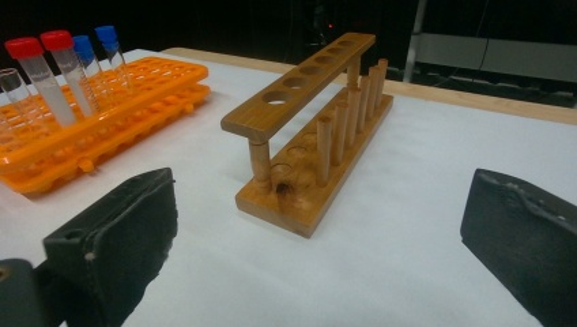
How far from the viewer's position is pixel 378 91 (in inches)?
12.66

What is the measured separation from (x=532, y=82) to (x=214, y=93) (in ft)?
6.71

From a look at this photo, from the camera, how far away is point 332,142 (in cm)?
24.9

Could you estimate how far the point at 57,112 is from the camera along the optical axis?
26.1 cm

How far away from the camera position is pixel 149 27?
4.480 feet

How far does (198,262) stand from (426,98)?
39.3 centimetres

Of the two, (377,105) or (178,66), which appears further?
(178,66)

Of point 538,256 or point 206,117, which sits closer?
point 538,256

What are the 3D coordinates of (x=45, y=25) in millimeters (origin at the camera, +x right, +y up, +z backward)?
(-787, 447, -954)

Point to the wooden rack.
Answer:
(306, 102)

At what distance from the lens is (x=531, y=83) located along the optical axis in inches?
68.14

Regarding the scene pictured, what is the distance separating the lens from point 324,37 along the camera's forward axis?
195.3cm

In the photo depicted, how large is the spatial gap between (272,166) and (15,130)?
0.24 metres

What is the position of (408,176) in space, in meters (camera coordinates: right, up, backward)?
(0.110, -0.012, -0.268)

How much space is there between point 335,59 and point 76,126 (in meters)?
0.25

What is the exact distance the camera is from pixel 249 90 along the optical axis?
44.0cm

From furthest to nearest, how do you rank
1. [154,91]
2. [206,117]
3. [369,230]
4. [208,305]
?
[206,117] > [154,91] > [369,230] > [208,305]

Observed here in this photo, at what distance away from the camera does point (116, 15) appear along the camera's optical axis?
3.903 feet
